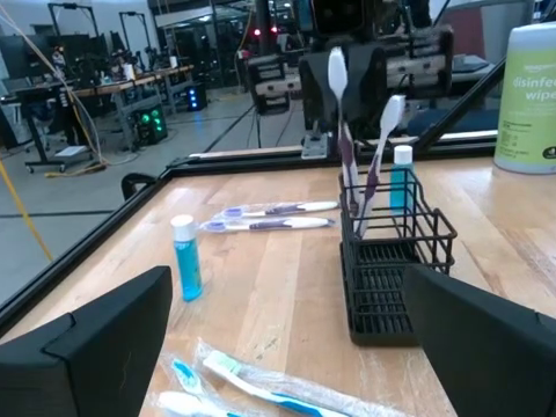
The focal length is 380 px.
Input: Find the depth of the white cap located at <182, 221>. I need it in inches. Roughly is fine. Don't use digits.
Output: Fifteen inches
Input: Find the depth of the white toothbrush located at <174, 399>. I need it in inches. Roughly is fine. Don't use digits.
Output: Eleven inches
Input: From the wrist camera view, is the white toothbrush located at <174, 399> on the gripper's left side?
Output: Yep
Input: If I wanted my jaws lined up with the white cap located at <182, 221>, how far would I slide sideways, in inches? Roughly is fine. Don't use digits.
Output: Three inches to the left
